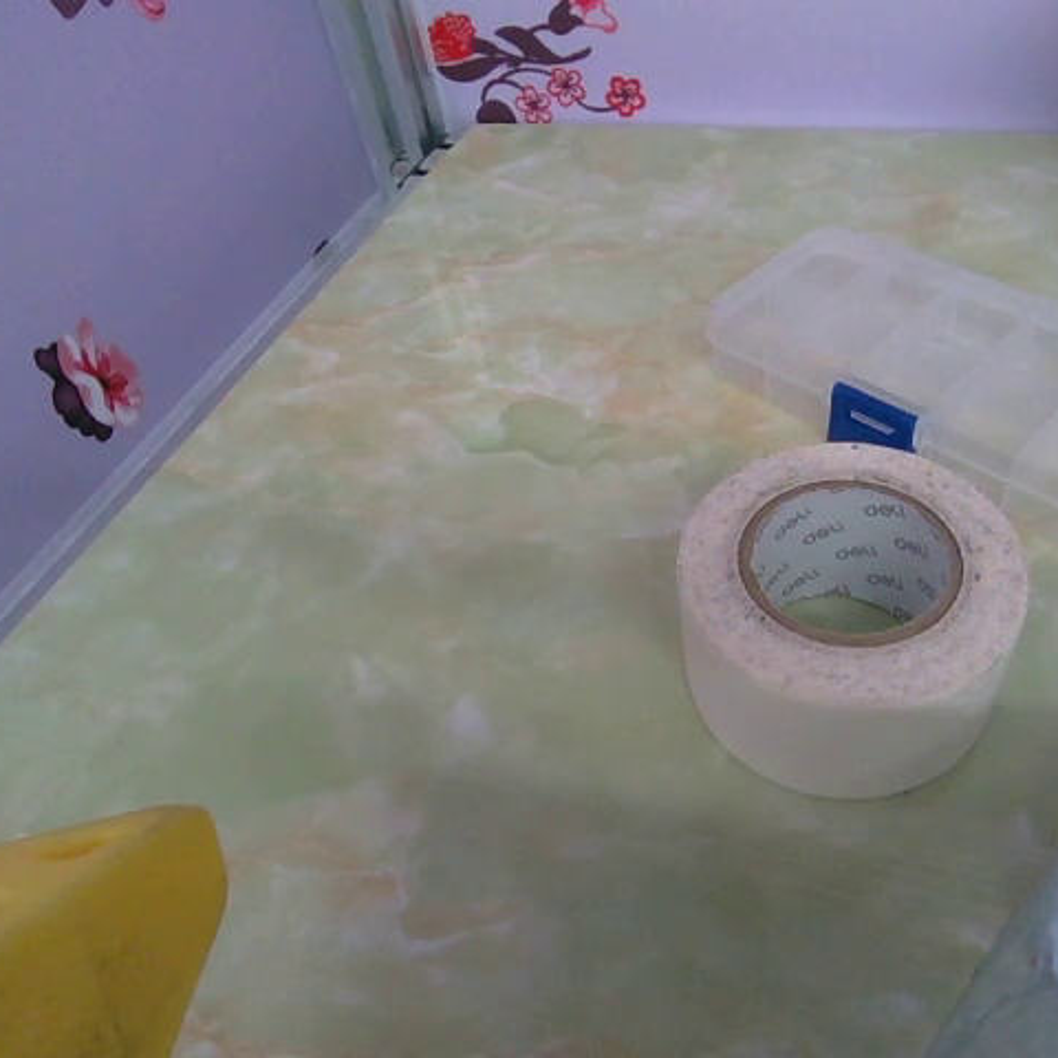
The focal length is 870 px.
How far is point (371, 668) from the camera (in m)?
0.205
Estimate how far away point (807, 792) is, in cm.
17.2
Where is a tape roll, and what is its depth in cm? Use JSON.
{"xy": [832, 715], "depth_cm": 15.0}
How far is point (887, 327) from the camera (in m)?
0.241
